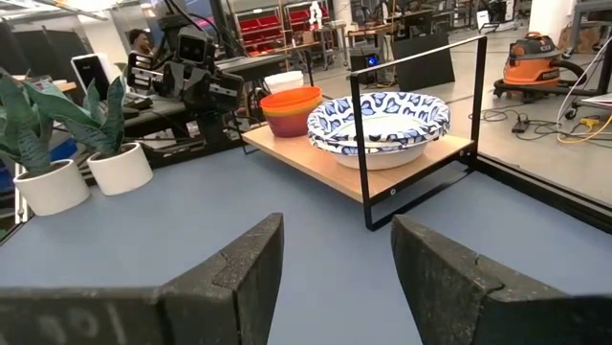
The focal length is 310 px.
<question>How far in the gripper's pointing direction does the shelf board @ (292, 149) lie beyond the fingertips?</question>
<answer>The shelf board @ (292, 149): 40.6 centimeters.</answer>
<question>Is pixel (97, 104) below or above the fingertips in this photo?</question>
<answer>In the photo, pixel (97, 104) is above the fingertips.</answer>
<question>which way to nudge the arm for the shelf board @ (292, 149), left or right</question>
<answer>For the shelf board @ (292, 149), it's left.</answer>
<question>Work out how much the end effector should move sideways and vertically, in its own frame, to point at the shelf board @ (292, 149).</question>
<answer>It's 4.0 centimeters to the left and 9.1 centimeters down in the gripper's frame.</answer>
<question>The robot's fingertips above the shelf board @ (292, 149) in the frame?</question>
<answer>No.</answer>
